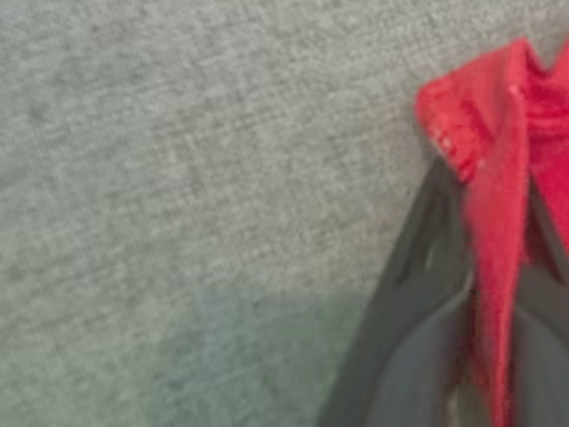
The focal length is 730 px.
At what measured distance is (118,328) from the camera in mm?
91

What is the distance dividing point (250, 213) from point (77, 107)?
24mm

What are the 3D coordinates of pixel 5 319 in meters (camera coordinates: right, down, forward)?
(-0.031, 0.012, 0.092)

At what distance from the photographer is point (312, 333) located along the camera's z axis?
0.089 metres

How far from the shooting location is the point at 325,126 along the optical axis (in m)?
0.091

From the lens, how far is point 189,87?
9.3cm

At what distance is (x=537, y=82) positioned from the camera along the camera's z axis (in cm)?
8.6

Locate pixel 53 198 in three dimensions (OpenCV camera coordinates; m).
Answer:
(-0.026, -0.002, 0.093)

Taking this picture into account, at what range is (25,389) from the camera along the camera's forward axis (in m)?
0.091

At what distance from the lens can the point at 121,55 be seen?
0.308 ft

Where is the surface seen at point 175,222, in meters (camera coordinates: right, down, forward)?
(-0.012, 0.001, 0.091)

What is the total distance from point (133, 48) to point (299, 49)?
0.020m

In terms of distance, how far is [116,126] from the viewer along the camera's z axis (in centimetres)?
9.3

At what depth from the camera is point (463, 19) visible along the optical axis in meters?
0.091
